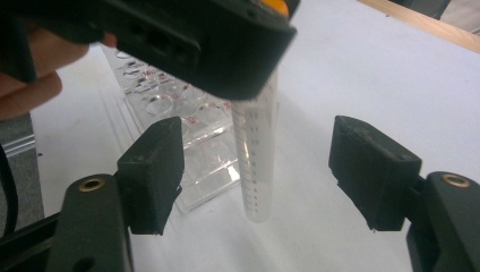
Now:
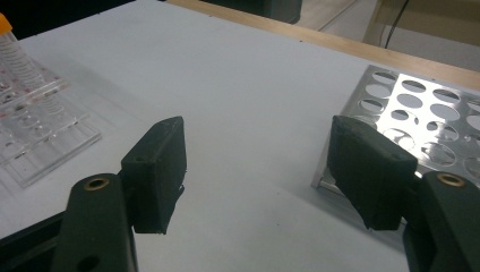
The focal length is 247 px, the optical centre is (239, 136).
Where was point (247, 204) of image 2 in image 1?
out of view
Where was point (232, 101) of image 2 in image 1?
[445, 161]
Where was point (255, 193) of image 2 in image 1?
out of view
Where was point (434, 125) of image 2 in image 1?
out of view
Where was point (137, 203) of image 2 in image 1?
on the gripper
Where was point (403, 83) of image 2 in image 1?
out of view
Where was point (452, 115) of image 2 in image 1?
out of view
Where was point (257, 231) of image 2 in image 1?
out of view
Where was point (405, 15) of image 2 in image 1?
out of view
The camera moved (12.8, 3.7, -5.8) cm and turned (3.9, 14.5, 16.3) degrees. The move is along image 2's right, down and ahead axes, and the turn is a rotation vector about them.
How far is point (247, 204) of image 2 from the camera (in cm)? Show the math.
Same point in image 1: out of view, so can't triangulate
Estimated depth ≈ 20.8 cm
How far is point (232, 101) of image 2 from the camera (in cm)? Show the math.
Same point in image 1: (445, 161)
Lens distortion: small
With the camera's turn undone = (445, 161) rotated by (-3.9, -14.5, -16.3) degrees = (358, 131)
Disparity in x = 358 − 232 = 126 px
Pixels from centre = 358 − 239 = 119 px
Depth = (focal length × move right − pixels from centre × move ahead) / disparity = (247 × 12.8 − 119 × (-5.8)) / 126 = (3161.6 − (-690.2)) / 126 = 3851.8 / 126 = 30.6 cm
